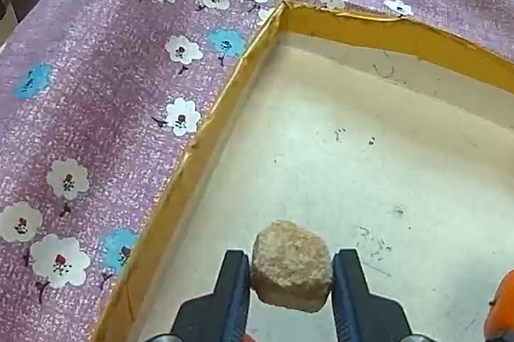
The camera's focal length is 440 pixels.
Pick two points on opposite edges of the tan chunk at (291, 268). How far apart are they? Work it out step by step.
Physical span ~ 2.4 cm
Opposite edges: (285, 307), (298, 225)
Span in the image = sqrt((298 - 285)**2 + (307 - 225)**2) = 83 px
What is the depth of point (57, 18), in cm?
20.4
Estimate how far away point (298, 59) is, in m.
0.237
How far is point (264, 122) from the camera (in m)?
0.212
